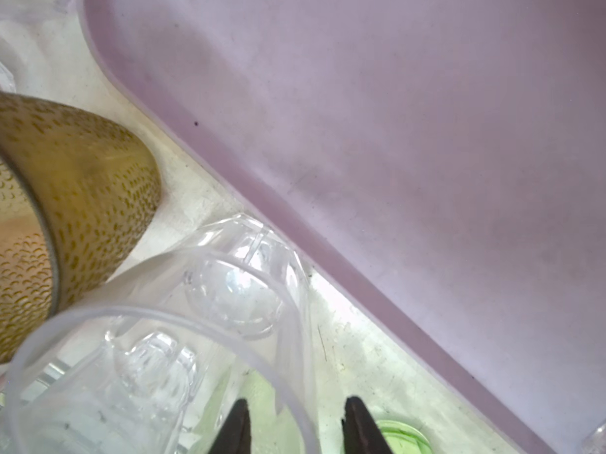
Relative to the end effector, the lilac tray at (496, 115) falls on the right.
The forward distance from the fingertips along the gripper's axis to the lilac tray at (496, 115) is 0.069 m.
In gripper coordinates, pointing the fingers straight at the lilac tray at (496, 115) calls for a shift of 0.080 m to the right and 0.067 m up.
